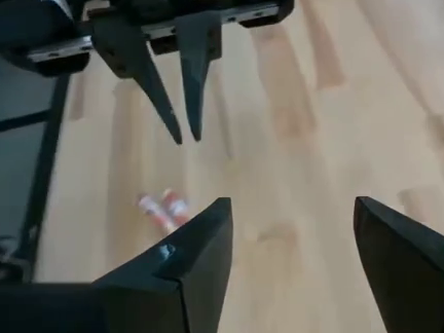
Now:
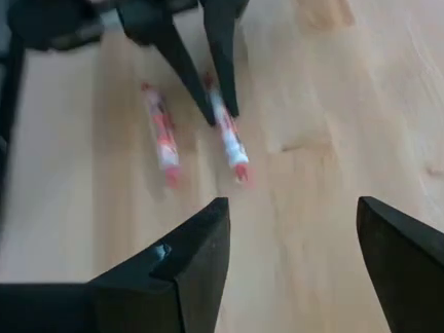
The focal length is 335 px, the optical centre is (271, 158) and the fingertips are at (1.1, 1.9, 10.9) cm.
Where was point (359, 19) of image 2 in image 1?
[322, 126]
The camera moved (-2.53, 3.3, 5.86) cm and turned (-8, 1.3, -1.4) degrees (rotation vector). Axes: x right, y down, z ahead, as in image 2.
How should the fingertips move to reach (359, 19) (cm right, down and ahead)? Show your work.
Match in image 1: (322, 126)
Lens distortion: small
With the camera's turn undone = (322, 126) rotated by (8, -1.3, 1.4) degrees = (317, 79)
Parallax in y = 79 - 19 = 60 px
Pixels from centre = 79 - 158 = -79 px
Depth = (focal length * move down - pixels from centre * move ahead) / parallax = (335 * 3.3 - (-79) * 5.86) / 60 = (1105.5 - (-462.94)) / 60 = 1568.44 / 60 = 26.1 cm
Right of the camera = (x - centre x) * depth / focal length = (359 - 271) * 26.1 / 335 = 6.9 cm
Down from the camera = (y - centre y) * depth / focal length = (19 - 158) * 26.1 / 335 = -10.8 cm
From the fingertips = (right, down, depth) - fingertips = (6.9, -10.8, 26.1) - (1.1, 1.9, 10.9) = (5.8, -12.7, 15.2) cm
Between the fingers? no
